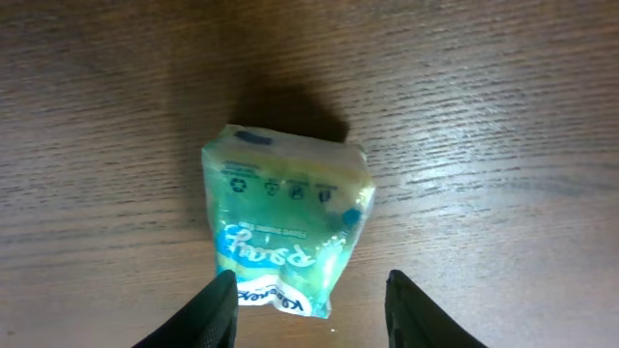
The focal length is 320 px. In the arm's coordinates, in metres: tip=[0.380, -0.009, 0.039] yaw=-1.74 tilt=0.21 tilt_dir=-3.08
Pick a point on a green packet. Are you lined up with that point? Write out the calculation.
Green packet: pixel (291, 188)
Where the gripper would land: (305, 266)
Gap right in the image ≈ -0.004 m
Gap up in the image ≈ 0.027 m
Image right, in the arm's axes = (cos(yaw), sin(yaw)) = (cos(-1.74), sin(-1.74)) = (-0.168, -0.986)
Image up, in the arm's axes = (-sin(yaw), cos(yaw)) = (0.986, -0.168)
Move = gap right · image right + gap up · image up = -0.004 · (-0.168, -0.986) + 0.027 · (0.986, -0.168) = (0.027, -0.001) m
New position = tip + move = (0.380, -0.009) + (0.027, -0.001) = (0.407, -0.010) m
Distance to move = √(0.027² + (-0.001)²) = 0.027 m
Lined up (within 0.02 m)? 0.027 ≥ 0.02, so no
